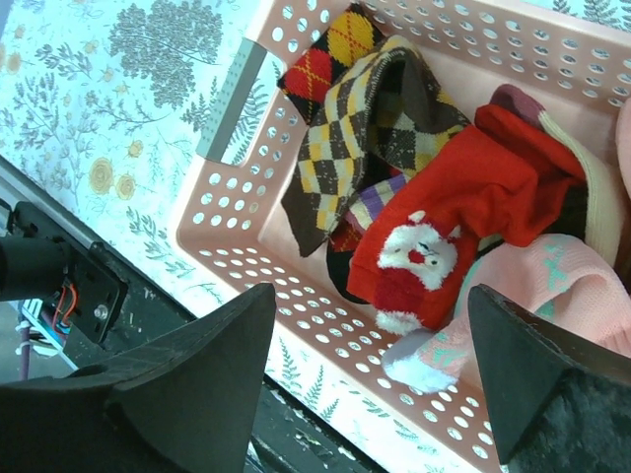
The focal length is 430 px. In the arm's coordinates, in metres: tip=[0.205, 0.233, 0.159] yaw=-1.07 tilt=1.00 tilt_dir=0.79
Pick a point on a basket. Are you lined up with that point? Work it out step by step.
Basket: pixel (580, 64)
Going straight down, the gripper lands at: (444, 283)
Error right in the image ≈ 0.072 m
Error up in the image ≈ 0.113 m
Image right, in the arm's axes = (cos(yaw), sin(yaw)) = (cos(-1.07), sin(-1.07)) = (0.480, -0.877)
Image up, in the arm's axes = (-sin(yaw), cos(yaw)) = (0.877, 0.480)
Move = error right × image right + error up × image up = 0.072 × (0.480, -0.877) + 0.113 × (0.877, 0.480) = (0.134, -0.009) m
Goal = tip + move = (0.205, 0.233) + (0.134, -0.009) = (0.339, 0.224) m
Distance to move = √(0.134² + (-0.009)²) = 0.134 m
Lined up (within 0.02 m)? 0.134 ≥ 0.02, so no
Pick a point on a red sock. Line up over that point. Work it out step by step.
Red sock: pixel (487, 191)
Going straight down, the gripper lands at: (444, 283)
Error right in the image ≈ 0.024 m
Error up in the image ≈ 0.051 m
Image right, in the arm's axes = (cos(yaw), sin(yaw)) = (cos(-1.07), sin(-1.07)) = (0.480, -0.877)
Image up, in the arm's axes = (-sin(yaw), cos(yaw)) = (0.877, 0.480)
Move = error right × image right + error up × image up = 0.024 × (0.480, -0.877) + 0.051 × (0.877, 0.480) = (0.056, 0.003) m
Goal = tip + move = (0.205, 0.233) + (0.056, 0.003) = (0.261, 0.236) m
Distance to move = √(0.056² + 0.003²) = 0.056 m
Already lined up (within 0.02 m)? 0.056 ≥ 0.02, so no
